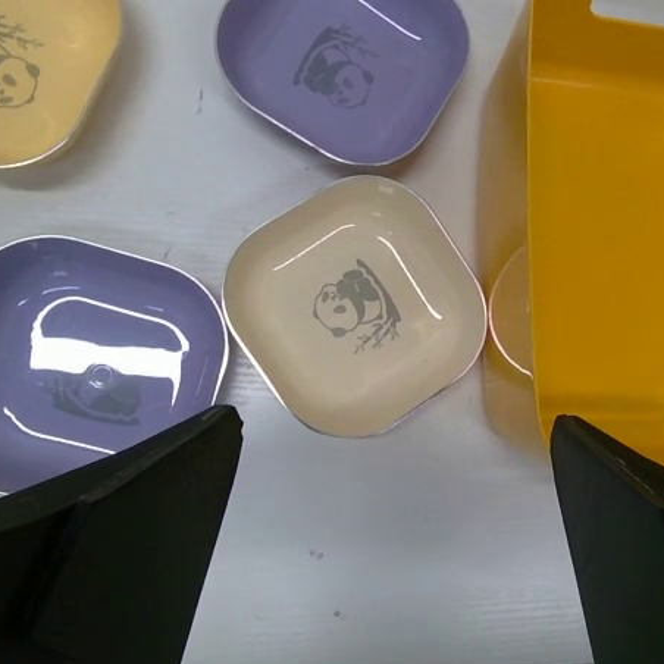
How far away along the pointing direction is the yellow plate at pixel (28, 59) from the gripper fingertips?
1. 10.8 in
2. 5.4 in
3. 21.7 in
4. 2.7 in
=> 1
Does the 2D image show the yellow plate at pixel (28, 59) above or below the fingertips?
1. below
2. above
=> 2
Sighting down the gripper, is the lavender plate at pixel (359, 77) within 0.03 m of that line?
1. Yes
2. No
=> 2
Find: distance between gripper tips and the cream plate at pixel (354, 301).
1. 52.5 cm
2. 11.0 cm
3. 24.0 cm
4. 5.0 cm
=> 3
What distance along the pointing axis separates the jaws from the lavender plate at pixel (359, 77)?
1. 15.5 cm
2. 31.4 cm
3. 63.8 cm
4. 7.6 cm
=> 2
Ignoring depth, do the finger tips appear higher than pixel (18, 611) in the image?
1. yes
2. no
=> 1
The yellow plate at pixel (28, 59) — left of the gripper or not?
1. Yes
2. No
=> 1
